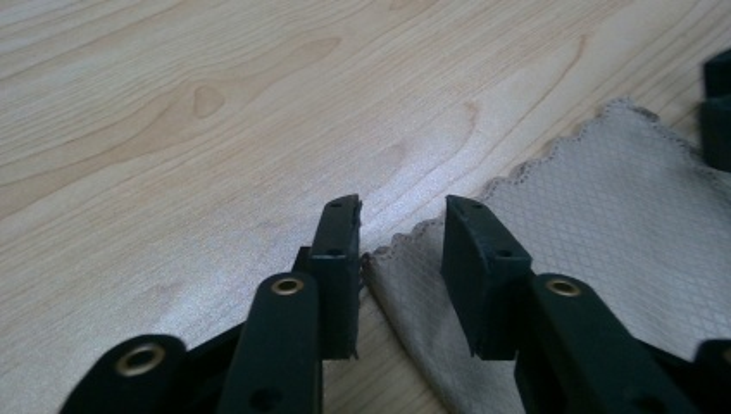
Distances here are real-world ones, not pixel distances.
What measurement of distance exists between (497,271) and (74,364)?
10.9 centimetres

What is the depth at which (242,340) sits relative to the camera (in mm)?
56

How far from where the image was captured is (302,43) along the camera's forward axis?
152 millimetres

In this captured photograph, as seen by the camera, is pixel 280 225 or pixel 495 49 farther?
pixel 495 49

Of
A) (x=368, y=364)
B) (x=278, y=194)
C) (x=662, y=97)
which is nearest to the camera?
(x=368, y=364)

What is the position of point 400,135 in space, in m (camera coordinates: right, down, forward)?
(0.012, -0.026, 0.133)

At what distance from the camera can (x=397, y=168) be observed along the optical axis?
127 millimetres

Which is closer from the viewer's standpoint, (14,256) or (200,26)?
(14,256)

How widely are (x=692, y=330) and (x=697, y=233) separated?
0.041m

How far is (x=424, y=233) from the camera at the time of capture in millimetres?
104

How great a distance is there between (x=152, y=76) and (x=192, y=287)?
0.287 ft

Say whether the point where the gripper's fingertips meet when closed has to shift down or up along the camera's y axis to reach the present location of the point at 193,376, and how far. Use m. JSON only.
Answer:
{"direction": "down", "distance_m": 0.020}

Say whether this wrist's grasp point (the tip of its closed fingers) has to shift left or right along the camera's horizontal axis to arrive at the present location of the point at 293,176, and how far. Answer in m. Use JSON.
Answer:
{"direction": "left", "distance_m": 0.033}

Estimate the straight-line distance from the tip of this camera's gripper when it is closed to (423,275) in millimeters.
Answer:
23

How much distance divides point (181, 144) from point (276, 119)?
0.110 feet

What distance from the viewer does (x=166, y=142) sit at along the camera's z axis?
0.130 m

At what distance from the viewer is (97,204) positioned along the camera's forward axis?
11.9cm

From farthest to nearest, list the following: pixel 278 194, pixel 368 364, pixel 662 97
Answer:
pixel 662 97 → pixel 278 194 → pixel 368 364

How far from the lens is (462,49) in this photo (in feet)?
0.501

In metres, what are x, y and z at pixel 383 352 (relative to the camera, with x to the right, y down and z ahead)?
(0.005, 0.039, 0.101)

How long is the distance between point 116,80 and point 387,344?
0.454 feet

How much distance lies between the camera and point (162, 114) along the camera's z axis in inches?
5.32

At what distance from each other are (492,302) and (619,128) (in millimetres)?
105

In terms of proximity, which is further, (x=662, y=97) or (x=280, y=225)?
(x=662, y=97)

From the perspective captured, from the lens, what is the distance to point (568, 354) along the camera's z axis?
53mm

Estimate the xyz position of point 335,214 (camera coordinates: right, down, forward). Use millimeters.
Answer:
(-7, 2, 87)

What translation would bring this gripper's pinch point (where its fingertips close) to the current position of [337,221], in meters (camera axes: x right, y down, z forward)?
(-0.016, -0.004, -0.030)
